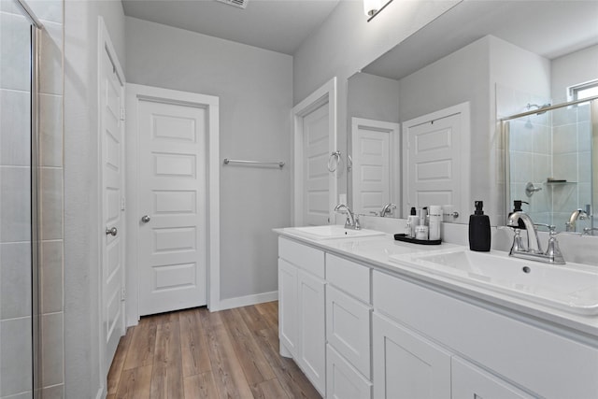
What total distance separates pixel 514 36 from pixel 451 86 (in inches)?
11.3

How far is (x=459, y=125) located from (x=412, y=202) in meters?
0.46

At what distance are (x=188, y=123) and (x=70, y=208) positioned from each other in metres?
1.62

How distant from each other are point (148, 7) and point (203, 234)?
196 centimetres

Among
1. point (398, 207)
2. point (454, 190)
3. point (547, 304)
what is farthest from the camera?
point (398, 207)

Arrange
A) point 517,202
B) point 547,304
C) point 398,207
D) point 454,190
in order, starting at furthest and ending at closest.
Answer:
1. point 398,207
2. point 454,190
3. point 517,202
4. point 547,304

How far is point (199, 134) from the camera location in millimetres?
2773

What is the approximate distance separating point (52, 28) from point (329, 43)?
6.08 ft

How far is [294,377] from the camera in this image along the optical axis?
1.72 meters

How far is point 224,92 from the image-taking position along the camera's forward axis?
2.81 m

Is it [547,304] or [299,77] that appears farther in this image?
[299,77]

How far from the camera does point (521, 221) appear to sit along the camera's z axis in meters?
1.09

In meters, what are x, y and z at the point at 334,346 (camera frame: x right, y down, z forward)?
(0.16, 0.68, 1.33)

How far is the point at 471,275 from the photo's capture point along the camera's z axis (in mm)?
799

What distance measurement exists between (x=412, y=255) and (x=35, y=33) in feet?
5.74

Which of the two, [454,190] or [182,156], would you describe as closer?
[454,190]

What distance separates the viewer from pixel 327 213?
2.60 m

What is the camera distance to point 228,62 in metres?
2.83

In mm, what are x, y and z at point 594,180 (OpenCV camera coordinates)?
(925, -58, 906)

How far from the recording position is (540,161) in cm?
104

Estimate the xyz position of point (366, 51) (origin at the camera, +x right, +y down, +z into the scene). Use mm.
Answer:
(459, -1000, 1961)

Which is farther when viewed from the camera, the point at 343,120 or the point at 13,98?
the point at 343,120

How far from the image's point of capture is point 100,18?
1.55 metres
